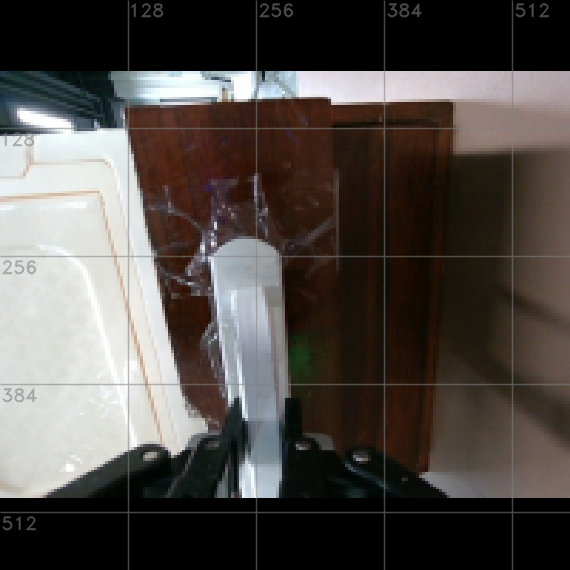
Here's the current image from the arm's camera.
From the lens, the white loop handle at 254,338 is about 129 mm away.
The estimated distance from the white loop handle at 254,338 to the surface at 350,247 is 152 mm.
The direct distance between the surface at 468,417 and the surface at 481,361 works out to 57 mm.
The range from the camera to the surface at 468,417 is 280 mm.
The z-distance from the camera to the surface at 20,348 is 256 mm.
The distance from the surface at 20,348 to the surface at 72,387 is 47 mm.
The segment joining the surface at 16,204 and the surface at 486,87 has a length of 309 mm.
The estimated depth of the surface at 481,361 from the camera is 254 mm.
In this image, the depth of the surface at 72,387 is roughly 271 mm.
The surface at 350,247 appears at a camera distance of 260 mm.
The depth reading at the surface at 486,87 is 213 mm.
